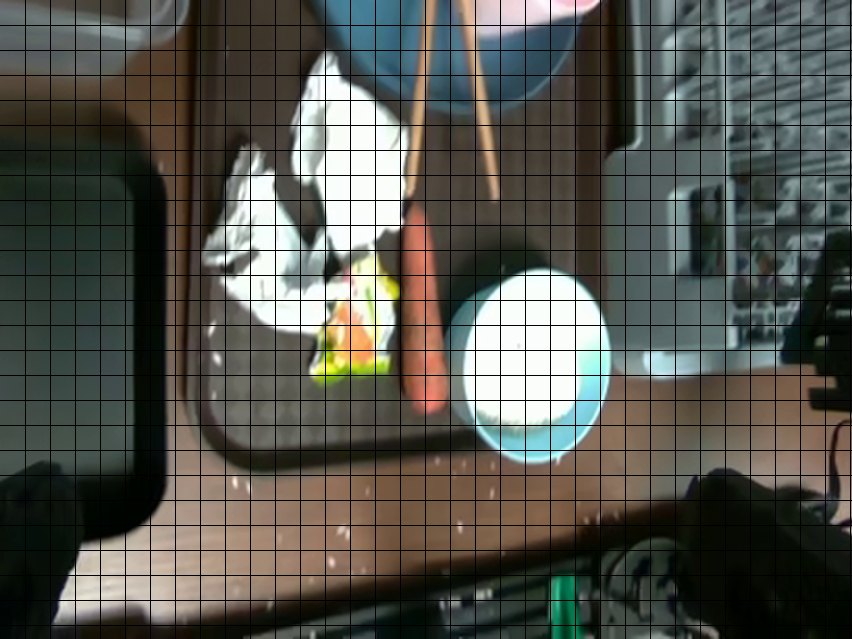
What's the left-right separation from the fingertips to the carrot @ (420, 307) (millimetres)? right by 24 mm
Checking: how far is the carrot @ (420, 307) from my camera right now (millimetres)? 414 mm
